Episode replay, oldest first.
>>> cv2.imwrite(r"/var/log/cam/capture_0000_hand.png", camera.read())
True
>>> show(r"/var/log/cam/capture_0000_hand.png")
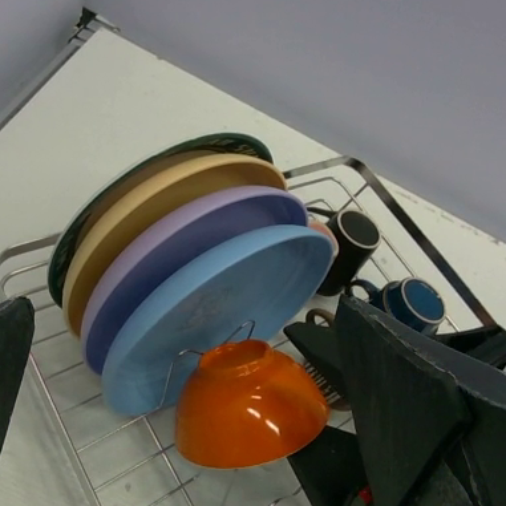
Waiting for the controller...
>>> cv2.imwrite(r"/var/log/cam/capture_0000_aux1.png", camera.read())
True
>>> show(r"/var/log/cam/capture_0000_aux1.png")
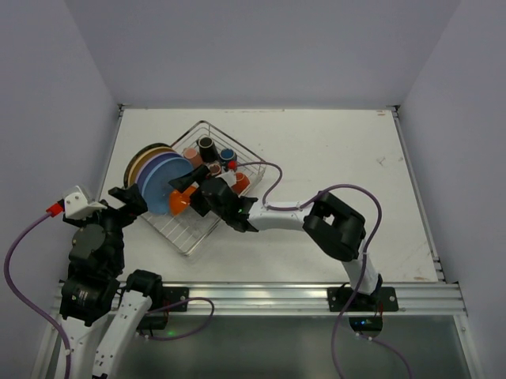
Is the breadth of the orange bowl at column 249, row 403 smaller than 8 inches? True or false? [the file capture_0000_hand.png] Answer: true
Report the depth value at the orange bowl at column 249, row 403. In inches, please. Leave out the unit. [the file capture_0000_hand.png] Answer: 13.7
